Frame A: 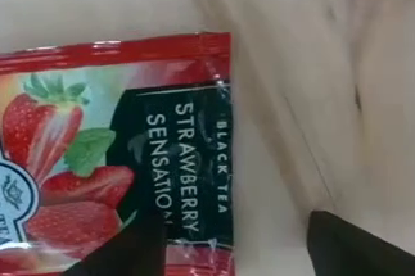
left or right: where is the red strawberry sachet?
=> left
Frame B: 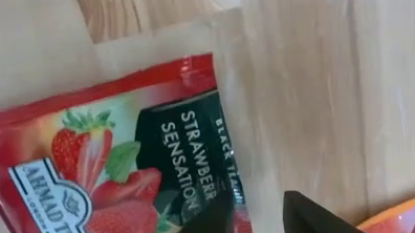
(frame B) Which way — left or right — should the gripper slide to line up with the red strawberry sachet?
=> left
